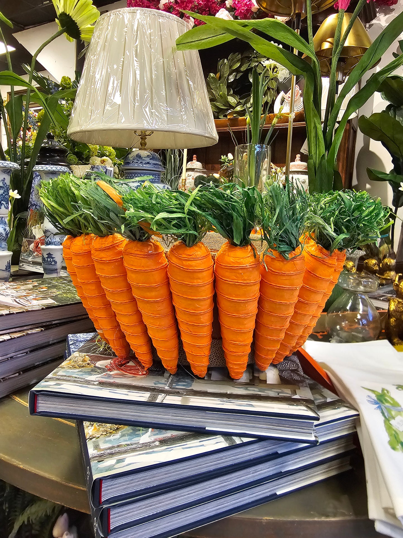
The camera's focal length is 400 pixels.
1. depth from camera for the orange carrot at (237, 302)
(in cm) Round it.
That's 49cm.
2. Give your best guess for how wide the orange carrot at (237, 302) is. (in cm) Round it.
Maybe 5cm.
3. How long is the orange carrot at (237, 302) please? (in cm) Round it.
Around 16cm long.
